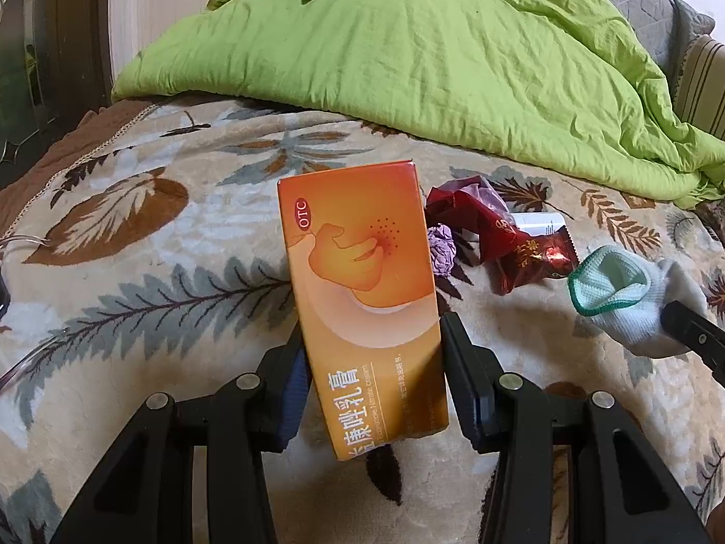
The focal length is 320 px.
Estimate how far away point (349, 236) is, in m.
0.100
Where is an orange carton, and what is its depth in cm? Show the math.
Position in the image: (354, 226)
Edge pixels: (300, 321), (435, 298)
Apparent size = √((435 − 300)² + (321 − 298)²) = 137 px
Actual size ≈ 4.4 cm
Depth = focal length × actual size ÷ apparent size = 320 × 4.4 ÷ 137 = 10.3 cm
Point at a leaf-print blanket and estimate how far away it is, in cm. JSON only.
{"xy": [158, 284], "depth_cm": 17.1}
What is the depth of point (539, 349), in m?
0.188
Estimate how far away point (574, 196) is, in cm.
37.8
